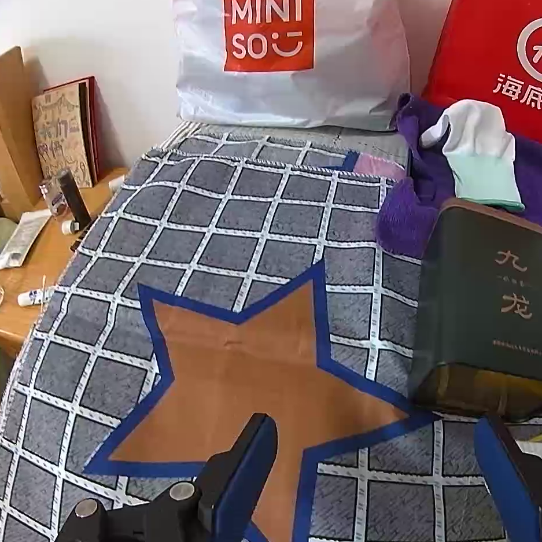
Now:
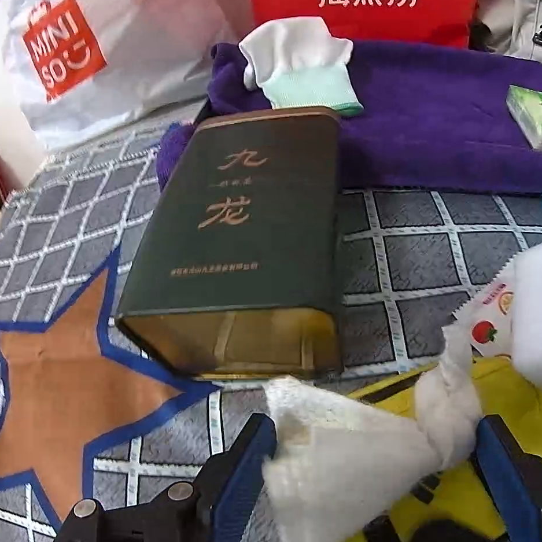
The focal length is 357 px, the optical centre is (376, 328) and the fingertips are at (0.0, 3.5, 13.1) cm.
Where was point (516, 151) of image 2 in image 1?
out of view
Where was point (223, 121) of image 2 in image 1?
[475, 208]
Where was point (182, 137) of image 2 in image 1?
[410, 193]
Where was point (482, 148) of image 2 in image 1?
out of view
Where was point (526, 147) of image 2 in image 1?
out of view
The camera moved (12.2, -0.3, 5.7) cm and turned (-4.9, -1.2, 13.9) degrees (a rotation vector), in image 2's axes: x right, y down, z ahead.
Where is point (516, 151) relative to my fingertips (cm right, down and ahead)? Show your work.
In image 1: out of view, so can't triangulate
Depth ~ 18.7 cm
Right of the camera ~ 8.6 cm
Down from the camera ~ -10.9 cm
From the fingertips = (right, down, depth) - fingertips = (8.6, -10.9, 18.7) - (0.0, 3.5, 13.1) = (8.6, -14.4, 5.6) cm
Between the fingers? no
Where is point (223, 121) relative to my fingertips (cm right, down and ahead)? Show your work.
In image 1: (475, 208)
Lens distortion: too large to triangulate
Depth ~ 14.6 cm
Right of the camera ~ -7.7 cm
Down from the camera ~ -10.5 cm
From the fingertips = (right, down, depth) - fingertips = (-7.7, -10.5, 14.6) - (0.0, 3.5, 13.1) = (-7.7, -14.0, 1.5) cm
Between the fingers? no
